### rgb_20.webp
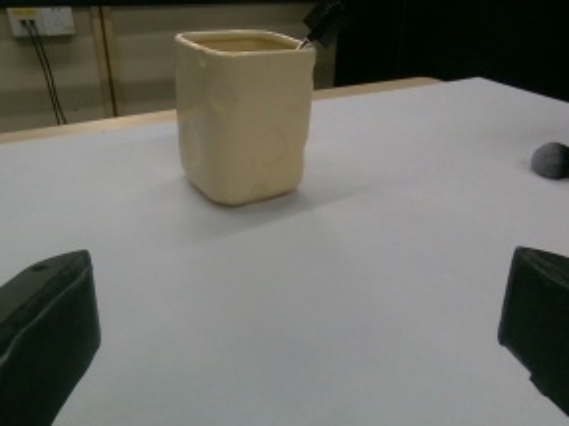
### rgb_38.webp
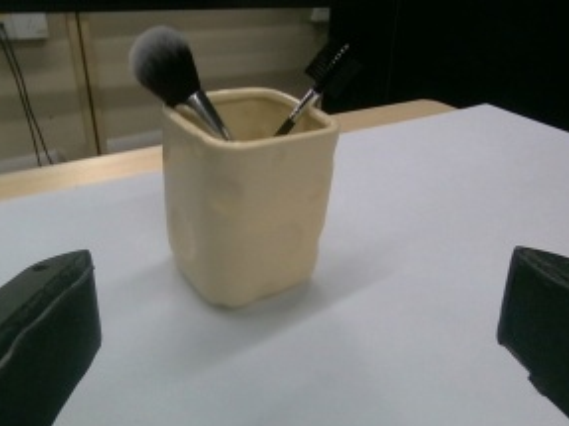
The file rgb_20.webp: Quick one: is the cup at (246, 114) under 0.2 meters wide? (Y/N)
Y
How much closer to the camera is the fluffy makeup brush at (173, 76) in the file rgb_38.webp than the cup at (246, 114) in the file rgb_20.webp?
0.056 meters
